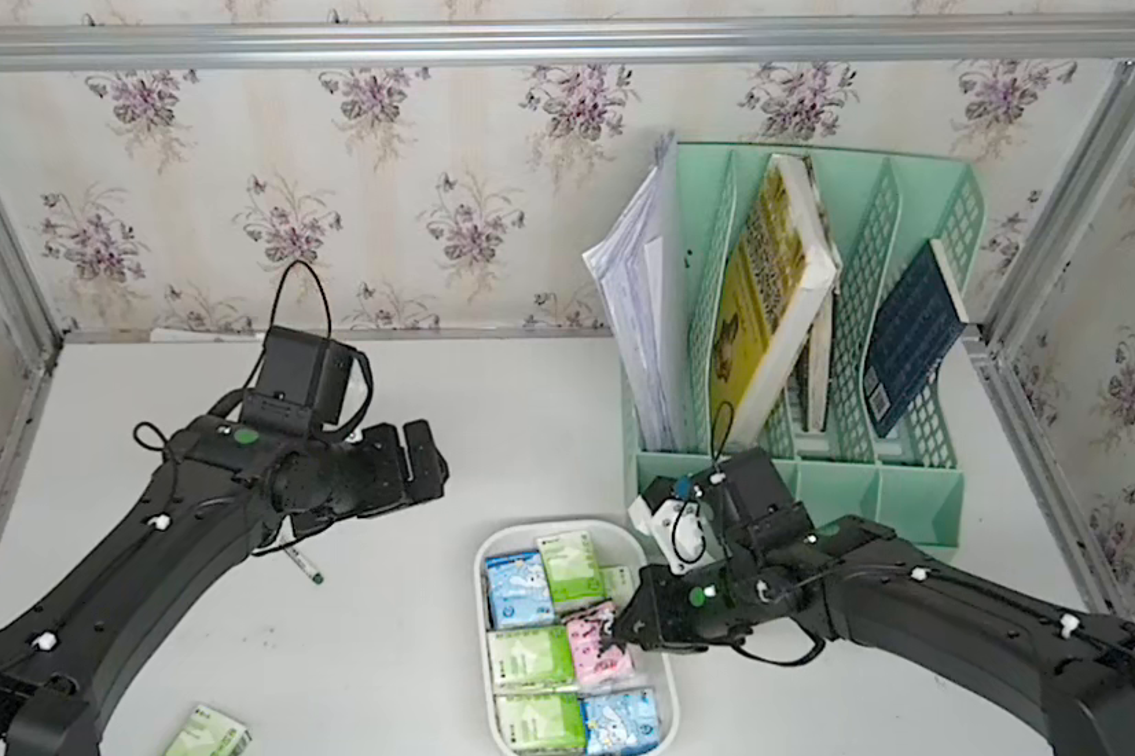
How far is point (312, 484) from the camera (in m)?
0.673
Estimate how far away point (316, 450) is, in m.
0.720
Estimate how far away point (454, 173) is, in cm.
110.9
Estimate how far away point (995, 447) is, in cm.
114.2
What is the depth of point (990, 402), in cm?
118.3
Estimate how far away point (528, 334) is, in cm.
127.0
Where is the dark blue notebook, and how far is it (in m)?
(925, 316), 1.054 m
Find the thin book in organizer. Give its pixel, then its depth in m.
(822, 341), 1.028 m
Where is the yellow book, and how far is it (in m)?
(793, 259), 0.930 m
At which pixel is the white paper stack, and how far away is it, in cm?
(636, 260), 89.3 cm
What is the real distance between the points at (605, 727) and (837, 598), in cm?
31.4
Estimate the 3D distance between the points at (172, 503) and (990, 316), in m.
1.075
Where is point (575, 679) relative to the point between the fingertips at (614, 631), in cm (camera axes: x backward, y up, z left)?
0.7, -4.1, 3.6
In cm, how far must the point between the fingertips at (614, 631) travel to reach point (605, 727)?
8.3
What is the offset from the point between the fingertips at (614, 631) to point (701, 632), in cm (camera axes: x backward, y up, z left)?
9.8, 1.9, -5.7
